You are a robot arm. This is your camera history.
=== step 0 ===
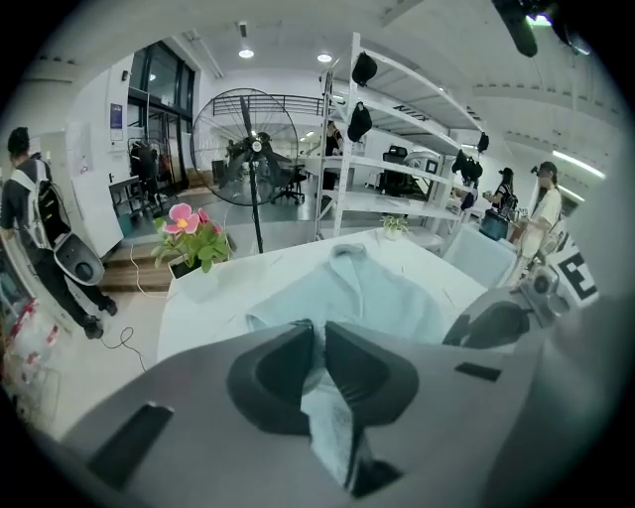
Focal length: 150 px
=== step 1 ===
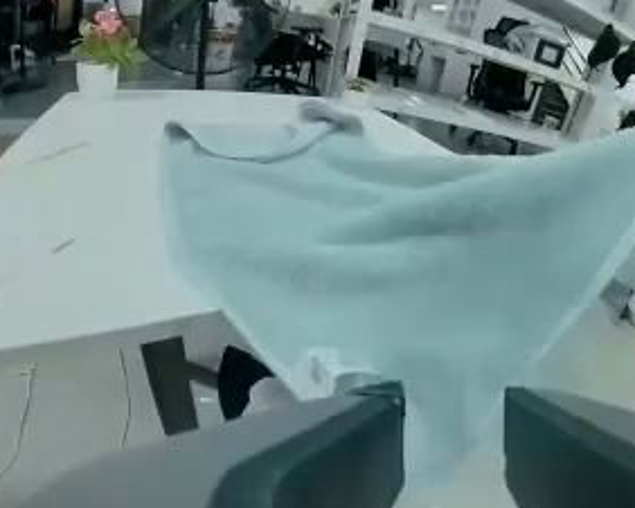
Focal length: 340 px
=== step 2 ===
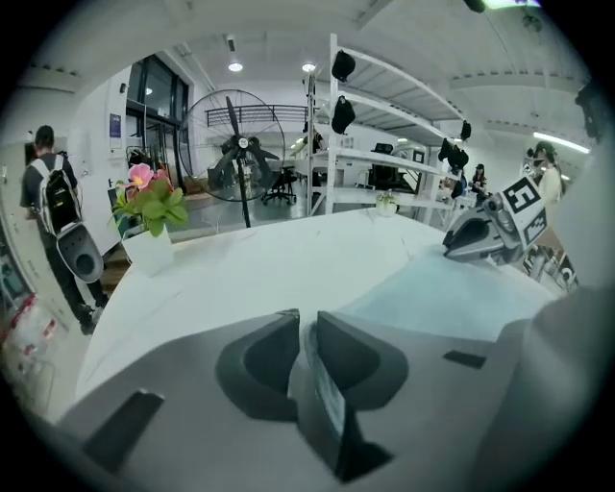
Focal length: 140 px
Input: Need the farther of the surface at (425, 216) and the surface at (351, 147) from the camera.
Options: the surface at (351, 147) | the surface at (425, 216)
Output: the surface at (351, 147)
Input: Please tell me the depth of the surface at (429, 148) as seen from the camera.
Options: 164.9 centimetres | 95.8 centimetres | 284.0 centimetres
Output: 164.9 centimetres
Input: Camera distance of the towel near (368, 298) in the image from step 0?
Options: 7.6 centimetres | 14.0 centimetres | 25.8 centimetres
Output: 25.8 centimetres
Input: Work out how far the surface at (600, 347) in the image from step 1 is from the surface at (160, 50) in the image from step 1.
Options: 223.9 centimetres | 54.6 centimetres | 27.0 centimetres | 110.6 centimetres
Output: 223.9 centimetres
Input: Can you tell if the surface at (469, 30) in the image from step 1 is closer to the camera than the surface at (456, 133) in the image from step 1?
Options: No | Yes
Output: No
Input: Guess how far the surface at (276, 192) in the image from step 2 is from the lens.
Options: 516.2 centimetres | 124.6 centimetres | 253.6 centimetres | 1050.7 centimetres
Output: 253.6 centimetres
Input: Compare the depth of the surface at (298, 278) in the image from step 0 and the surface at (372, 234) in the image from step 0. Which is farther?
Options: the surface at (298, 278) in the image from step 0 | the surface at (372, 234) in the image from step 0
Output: the surface at (372, 234) in the image from step 0
